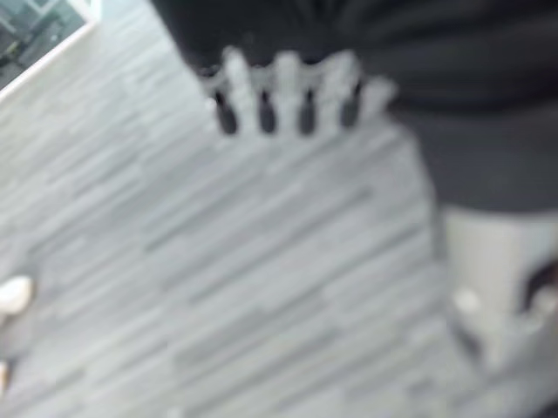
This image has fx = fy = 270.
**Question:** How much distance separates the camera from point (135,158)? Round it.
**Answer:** 81 cm.

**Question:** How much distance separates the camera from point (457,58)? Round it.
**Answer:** 9 cm.

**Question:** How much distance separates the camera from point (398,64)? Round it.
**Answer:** 9 cm.

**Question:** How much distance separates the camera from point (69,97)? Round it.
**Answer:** 105 cm.

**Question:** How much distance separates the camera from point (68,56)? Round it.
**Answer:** 120 cm.

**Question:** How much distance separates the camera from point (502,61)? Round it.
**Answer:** 8 cm.

